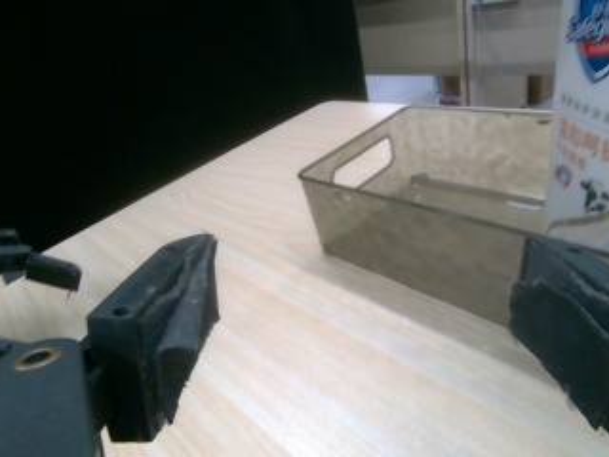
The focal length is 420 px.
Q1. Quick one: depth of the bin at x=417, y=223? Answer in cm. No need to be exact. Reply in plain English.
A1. The depth of the bin at x=417, y=223 is 25 cm.

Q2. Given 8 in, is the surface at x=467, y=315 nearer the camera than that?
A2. No

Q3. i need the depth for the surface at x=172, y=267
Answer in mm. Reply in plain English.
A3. The surface at x=172, y=267 sits 82 mm from the camera.

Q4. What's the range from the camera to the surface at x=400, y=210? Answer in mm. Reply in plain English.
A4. The distance between the lens and the surface at x=400, y=210 is 257 mm.

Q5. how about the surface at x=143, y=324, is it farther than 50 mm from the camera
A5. Yes

